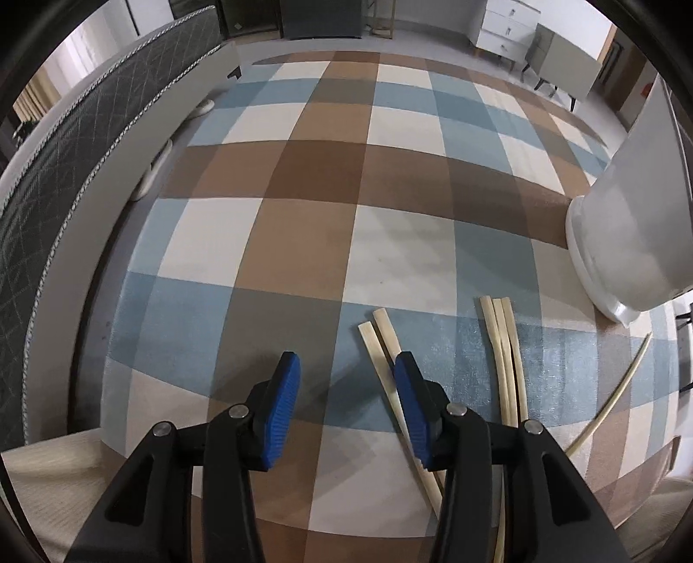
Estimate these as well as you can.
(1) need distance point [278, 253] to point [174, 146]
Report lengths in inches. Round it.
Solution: About 7 inches.
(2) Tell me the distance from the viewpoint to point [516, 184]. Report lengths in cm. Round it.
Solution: Roughly 17 centimeters.
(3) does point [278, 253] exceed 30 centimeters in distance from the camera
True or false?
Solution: False
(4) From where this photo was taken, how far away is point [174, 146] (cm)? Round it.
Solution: About 19 centimeters.
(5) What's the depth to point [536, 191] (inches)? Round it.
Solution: The camera is 7 inches from point [536, 191].
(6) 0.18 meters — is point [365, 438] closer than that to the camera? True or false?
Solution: True
